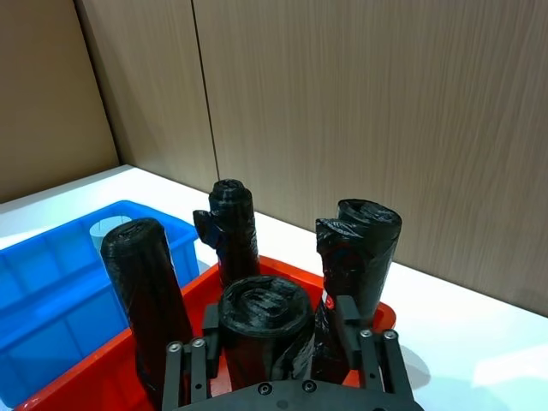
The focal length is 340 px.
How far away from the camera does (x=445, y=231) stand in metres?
0.379

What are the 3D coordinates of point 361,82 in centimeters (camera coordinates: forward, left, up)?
(37.9, -10.1, 13.9)

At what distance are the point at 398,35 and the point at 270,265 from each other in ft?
0.867

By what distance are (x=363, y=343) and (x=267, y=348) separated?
0.157 feet

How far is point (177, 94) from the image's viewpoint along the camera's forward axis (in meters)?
0.621

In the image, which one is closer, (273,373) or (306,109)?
(273,373)

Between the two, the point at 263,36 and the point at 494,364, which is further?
the point at 263,36

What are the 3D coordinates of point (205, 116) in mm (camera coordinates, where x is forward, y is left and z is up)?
(592, 119, 158)

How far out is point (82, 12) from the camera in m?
0.726

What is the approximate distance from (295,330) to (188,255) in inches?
10.90

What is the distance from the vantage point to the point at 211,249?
0.499m

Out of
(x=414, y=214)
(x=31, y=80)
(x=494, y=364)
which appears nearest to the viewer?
(x=494, y=364)

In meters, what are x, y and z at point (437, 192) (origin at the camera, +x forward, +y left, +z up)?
(0.367, -0.181, 0.015)

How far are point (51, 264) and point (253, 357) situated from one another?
39.0cm

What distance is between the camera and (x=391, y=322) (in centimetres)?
26.4

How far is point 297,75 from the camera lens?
434mm

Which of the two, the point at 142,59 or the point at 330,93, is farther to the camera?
the point at 142,59

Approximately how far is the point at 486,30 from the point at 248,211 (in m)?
0.256

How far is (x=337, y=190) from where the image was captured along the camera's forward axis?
18.03 inches

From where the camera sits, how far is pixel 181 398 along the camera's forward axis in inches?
4.53

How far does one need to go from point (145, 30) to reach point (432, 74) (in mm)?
517

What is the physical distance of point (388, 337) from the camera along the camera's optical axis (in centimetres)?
13.6

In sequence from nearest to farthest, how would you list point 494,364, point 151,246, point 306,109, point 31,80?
point 151,246 → point 494,364 → point 306,109 → point 31,80
